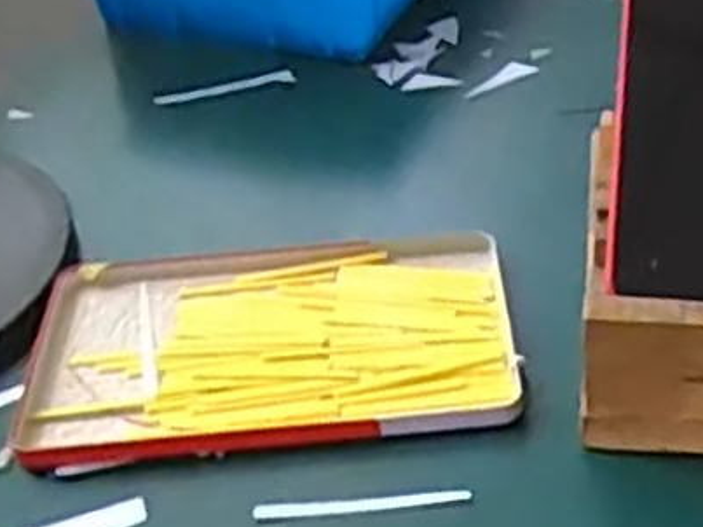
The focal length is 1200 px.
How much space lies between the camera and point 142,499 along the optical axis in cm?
45.9

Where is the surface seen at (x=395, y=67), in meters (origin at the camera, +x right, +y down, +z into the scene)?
(0.026, -0.115, 0.699)

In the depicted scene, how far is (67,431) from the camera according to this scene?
0.491 metres

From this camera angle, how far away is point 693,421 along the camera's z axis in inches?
17.18

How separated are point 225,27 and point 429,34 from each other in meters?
0.122

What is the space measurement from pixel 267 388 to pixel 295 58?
274 millimetres

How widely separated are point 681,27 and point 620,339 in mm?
158

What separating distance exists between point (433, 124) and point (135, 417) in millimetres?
255

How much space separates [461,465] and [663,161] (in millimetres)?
152

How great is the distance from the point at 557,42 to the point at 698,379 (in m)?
0.319

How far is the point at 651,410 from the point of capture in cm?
43.8

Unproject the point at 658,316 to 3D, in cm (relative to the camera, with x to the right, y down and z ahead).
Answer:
(10.8, 1.9, 41.6)

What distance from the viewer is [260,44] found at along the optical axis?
70.5 centimetres

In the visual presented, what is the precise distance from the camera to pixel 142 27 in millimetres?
739

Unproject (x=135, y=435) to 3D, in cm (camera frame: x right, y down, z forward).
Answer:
(-8.5, 6.8, 48.9)

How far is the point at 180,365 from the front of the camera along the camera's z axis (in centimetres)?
51.2

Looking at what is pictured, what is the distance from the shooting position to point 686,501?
435mm

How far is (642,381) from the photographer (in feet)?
1.413
